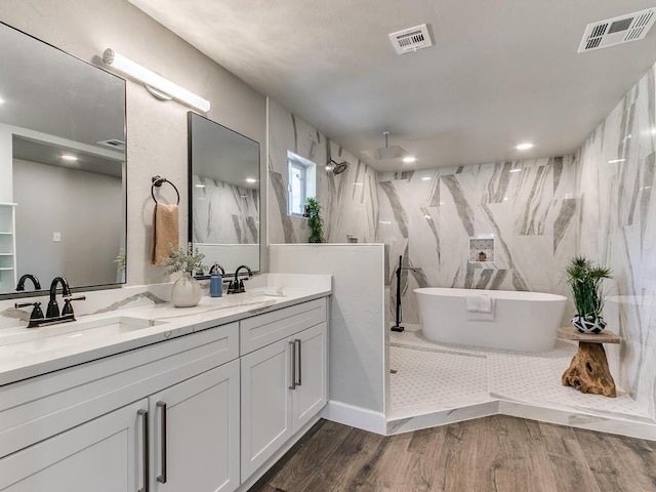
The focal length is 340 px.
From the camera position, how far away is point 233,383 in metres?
1.52

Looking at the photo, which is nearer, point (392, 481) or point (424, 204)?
point (392, 481)

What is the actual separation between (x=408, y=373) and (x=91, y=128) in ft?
9.73

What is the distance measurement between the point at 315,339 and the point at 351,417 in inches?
25.0

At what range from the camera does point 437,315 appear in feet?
13.6

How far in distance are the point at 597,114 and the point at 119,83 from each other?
377 cm

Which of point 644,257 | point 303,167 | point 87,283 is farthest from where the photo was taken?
point 303,167

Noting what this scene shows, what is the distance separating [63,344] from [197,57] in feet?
5.87

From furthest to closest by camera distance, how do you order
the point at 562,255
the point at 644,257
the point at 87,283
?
1. the point at 562,255
2. the point at 644,257
3. the point at 87,283

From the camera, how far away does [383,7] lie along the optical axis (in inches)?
68.6

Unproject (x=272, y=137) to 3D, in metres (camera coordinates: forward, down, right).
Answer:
(2.79, -0.90, -0.46)

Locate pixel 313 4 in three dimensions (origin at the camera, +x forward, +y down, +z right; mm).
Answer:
(1725, -1242, -76)

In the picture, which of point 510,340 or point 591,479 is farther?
point 510,340

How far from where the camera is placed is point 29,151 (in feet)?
4.38

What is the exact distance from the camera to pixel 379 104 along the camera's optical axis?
284cm

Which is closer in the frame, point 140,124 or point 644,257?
point 140,124

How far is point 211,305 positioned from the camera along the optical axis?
1778mm

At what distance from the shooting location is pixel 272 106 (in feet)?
9.18

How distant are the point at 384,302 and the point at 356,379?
59 cm

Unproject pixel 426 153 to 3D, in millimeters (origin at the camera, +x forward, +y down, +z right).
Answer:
(4289, -1187, 1266)

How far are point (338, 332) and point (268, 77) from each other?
75.3 inches

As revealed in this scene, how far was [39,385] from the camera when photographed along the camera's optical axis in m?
0.88

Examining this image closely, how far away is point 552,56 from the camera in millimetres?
2154
